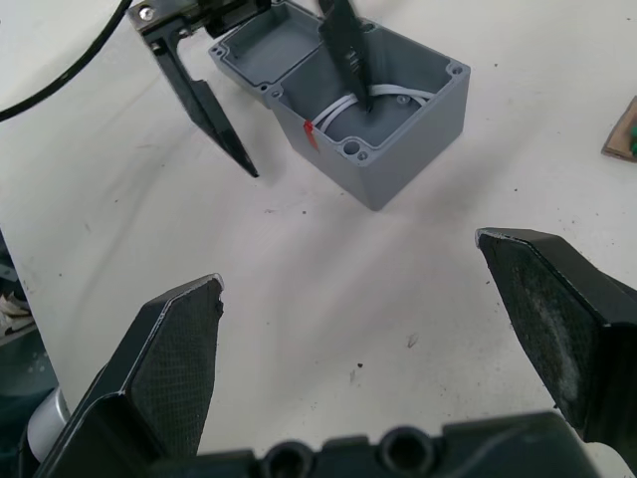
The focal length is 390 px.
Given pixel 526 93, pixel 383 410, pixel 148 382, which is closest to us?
pixel 148 382

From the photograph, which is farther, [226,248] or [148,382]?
[226,248]

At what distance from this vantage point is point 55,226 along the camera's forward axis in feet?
0.83

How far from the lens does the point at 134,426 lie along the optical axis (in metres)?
0.06

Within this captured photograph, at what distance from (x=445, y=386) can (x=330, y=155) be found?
4.54 inches

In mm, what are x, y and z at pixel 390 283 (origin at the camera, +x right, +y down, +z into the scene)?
(34, 22, 189)

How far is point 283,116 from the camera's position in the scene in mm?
204

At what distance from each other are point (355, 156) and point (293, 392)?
0.356 ft

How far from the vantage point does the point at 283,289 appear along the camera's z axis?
198 millimetres

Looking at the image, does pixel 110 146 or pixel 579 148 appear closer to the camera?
pixel 579 148

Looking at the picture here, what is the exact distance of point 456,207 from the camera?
201mm

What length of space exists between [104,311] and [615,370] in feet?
0.76

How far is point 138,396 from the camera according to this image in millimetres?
62

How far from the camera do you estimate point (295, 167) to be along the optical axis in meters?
0.23

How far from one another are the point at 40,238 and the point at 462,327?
26.0cm

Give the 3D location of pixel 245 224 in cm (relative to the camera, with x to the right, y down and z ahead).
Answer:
(-4.3, -0.8, 22.1)

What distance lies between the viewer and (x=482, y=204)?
19.9cm

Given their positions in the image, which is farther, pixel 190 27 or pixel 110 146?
pixel 110 146

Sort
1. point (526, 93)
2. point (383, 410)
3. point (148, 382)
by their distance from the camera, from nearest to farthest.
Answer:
point (148, 382) → point (383, 410) → point (526, 93)

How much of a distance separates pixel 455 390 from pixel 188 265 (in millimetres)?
150

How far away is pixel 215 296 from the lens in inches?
4.03

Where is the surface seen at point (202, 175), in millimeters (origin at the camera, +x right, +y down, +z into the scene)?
(-75, -40, 248)

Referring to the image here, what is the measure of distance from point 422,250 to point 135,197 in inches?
7.20
